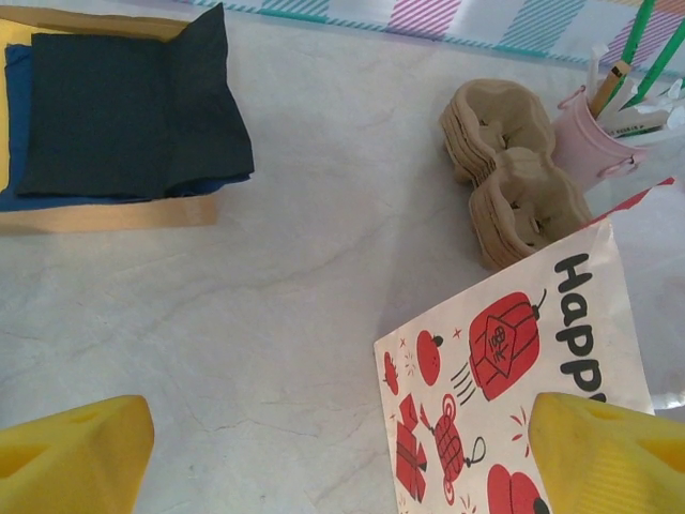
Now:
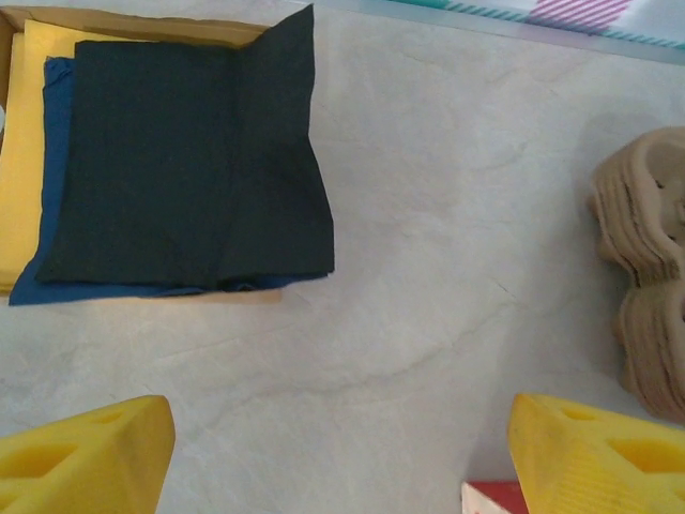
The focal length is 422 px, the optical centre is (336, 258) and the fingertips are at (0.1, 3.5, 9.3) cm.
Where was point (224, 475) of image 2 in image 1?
[181, 355]
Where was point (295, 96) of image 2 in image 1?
[215, 63]
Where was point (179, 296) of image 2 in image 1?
[134, 203]
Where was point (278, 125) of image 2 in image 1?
[203, 84]
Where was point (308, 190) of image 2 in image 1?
[230, 121]
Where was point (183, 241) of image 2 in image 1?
[134, 167]
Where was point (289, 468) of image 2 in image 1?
[235, 345]
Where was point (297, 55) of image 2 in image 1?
[213, 37]
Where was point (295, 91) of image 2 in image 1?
[214, 60]
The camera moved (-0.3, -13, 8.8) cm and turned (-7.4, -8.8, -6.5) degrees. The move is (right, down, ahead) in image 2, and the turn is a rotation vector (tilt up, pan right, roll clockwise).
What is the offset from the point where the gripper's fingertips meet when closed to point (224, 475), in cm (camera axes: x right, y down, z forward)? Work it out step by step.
Match in image 1: (181, 355)
Lens distortion: small
Without the rotation = (181, 355) rotated by (7.4, 8.8, 6.5) degrees = (247, 283)
Parallax in y = 283 - 475 = -192 px
Pixels from centre = 283 - 258 = 25 px
Depth = (focal length × move down - pixels from centre × move ahead) / parallax = (422 × (-13) - 25 × 8.8) / (-192) = (-5486 - 220) / (-192) = -5706 / (-192) = 29.7 cm
Right of the camera ≈ -8.0 cm
Down from the camera ≈ 15.5 cm
Offset = (right, down, depth) - fingertips = (-8.0, 15.5, 29.7) - (0.1, 3.5, 9.3) = (-8.1, 12.0, 20.4) cm
If I closed now, would that point be between the fingertips? no
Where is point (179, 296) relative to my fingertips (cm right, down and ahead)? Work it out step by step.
Match in image 1: (134, 203)
Lens distortion: small
Without the rotation = (134, 203) rotated by (7.4, 8.8, 6.5) degrees = (214, 133)
Parallax in y = 133 - 296 = -163 px
Pixels from centre = 133 - 258 = -125 px
Depth = (focal length × move down - pixels from centre × move ahead) / parallax = (422 × (-13) - (-125) × 8.8) / (-163) = (-5486 - (-1100)) / (-163) = -4386 / (-163) = 26.9 cm
Right of the camera = (x - centre x) × depth / focal length = (179 - 336) × 26.9 / 422 = -10.0 cm
Down from the camera = (y - centre y) × depth / focal length = (296 - 258) × 26.9 / 422 = 2.4 cm
Offset = (right, down, depth) - fingertips = (-10.0, 2.4, 26.9) - (0.1, 3.5, 9.3) = (-10.1, -1.1, 17.6) cm
If I closed now, would that point be between the fingertips? no
